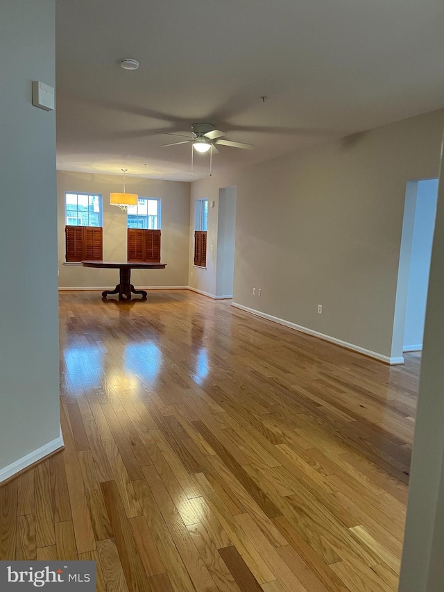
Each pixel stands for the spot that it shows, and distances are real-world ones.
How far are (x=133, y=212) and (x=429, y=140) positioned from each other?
21.9ft

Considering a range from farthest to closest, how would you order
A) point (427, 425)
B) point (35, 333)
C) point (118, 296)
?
point (118, 296) > point (35, 333) > point (427, 425)

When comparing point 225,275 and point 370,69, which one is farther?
point 225,275

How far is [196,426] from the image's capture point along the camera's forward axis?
8.79 feet

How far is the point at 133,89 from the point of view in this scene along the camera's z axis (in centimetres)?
352

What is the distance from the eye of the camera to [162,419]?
2.76m

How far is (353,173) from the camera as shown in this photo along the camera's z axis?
4707 mm

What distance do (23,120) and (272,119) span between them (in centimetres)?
290

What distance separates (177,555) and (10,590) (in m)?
0.58

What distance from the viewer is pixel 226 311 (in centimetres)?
713

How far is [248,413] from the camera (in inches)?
114

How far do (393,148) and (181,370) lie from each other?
309 centimetres

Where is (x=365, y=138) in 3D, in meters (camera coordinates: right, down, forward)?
(1.60, -1.75, 4.52)

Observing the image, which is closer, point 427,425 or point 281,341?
point 427,425

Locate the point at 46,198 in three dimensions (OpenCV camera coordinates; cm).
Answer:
(-90, -50, 209)

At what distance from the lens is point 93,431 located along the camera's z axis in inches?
101

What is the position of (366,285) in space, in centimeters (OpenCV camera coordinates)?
(163, -12, 458)

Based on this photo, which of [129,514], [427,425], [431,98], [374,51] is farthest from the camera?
[431,98]

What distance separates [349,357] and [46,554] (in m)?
3.62

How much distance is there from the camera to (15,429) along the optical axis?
6.70ft

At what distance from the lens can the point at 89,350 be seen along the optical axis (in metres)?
4.39

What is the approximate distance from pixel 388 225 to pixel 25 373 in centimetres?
370

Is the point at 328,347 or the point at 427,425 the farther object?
the point at 328,347
